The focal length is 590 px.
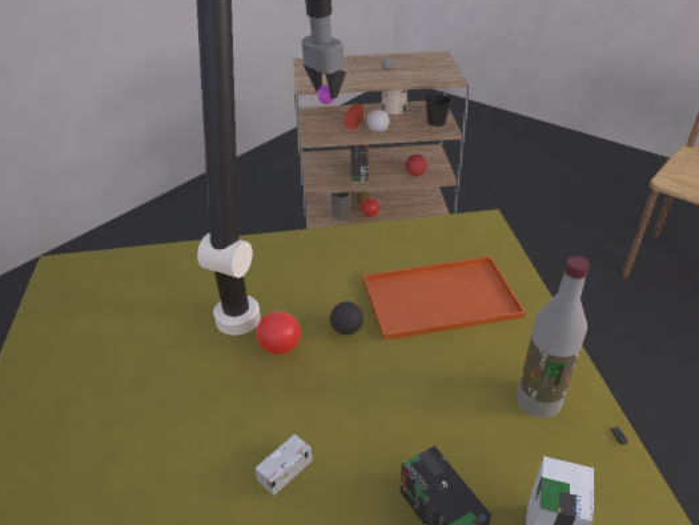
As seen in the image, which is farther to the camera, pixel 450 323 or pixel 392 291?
pixel 392 291

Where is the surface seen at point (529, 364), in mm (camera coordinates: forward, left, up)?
(941, -288, -164)

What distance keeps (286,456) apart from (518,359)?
1.529 feet

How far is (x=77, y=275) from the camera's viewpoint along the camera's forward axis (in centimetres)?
131.5

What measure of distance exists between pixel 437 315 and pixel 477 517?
0.473 metres

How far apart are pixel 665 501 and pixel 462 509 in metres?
0.327

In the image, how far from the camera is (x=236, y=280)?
1096mm

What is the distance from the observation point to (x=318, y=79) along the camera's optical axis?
130.5 centimetres

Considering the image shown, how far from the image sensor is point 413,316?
1179 mm

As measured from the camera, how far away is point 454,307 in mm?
1198

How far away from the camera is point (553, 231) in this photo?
2811 mm

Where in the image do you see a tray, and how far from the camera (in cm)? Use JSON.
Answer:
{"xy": [441, 297], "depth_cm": 122.1}

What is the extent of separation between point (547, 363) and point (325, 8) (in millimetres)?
782

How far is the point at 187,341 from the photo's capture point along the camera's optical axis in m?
1.144

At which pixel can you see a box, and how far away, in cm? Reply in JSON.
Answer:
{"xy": [559, 512], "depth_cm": 71.7}

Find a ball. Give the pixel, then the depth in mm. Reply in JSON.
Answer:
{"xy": [346, 317], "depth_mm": 1105}

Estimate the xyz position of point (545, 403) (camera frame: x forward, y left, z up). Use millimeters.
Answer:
(957, -321, -230)

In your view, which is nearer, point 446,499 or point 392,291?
point 446,499

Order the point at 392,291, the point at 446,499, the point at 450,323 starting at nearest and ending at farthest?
1. the point at 446,499
2. the point at 450,323
3. the point at 392,291

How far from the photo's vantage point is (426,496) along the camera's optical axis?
0.794 metres
